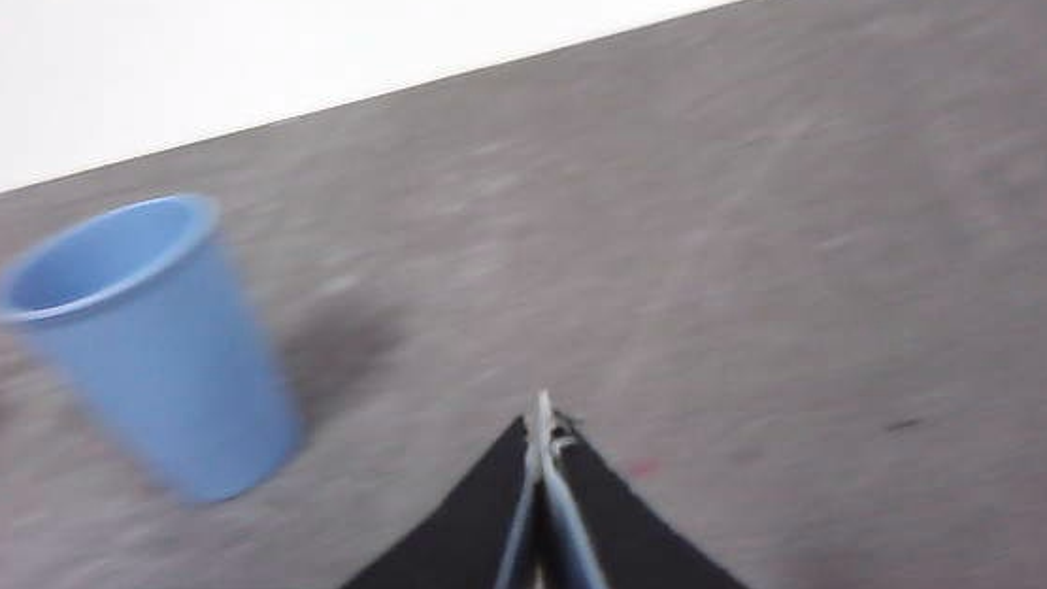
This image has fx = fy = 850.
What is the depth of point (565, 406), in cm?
33.7
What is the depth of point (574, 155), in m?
0.54
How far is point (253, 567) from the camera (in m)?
0.31
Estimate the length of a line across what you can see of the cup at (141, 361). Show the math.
Actual size ≈ 12.1 cm
Endpoints: (85, 221), (196, 500)
Apparent size = √((196 − 85)² + (500 − 221)²) = 300 px
